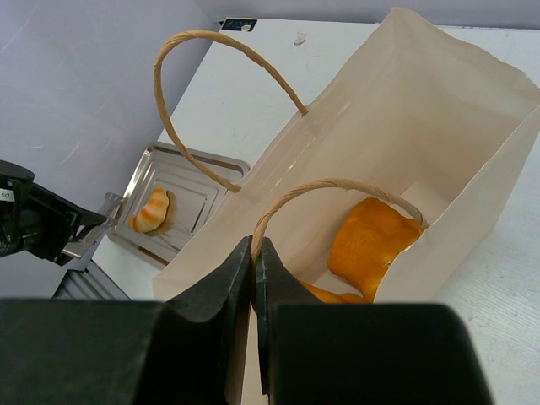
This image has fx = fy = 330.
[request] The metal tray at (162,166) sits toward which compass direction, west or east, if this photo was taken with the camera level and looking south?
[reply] East
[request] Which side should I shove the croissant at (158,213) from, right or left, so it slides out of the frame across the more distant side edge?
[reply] Left
